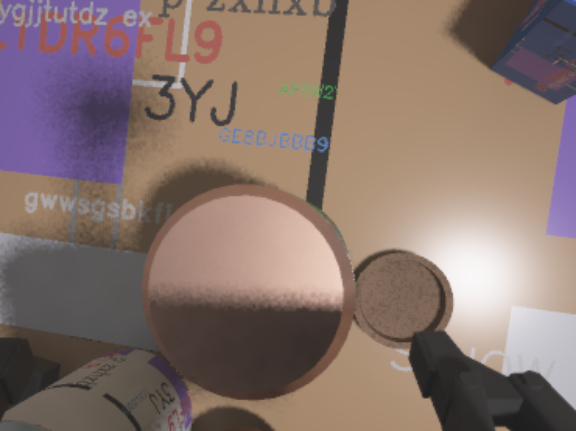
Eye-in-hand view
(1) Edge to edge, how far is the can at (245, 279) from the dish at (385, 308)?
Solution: 4 mm
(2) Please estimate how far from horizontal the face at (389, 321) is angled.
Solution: 0 degrees
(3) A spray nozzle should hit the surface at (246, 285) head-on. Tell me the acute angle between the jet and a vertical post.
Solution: 0 degrees
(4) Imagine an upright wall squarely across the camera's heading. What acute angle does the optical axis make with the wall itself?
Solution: 6 degrees
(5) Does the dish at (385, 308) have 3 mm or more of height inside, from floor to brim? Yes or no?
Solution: yes
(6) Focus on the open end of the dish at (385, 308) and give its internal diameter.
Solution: 43 mm
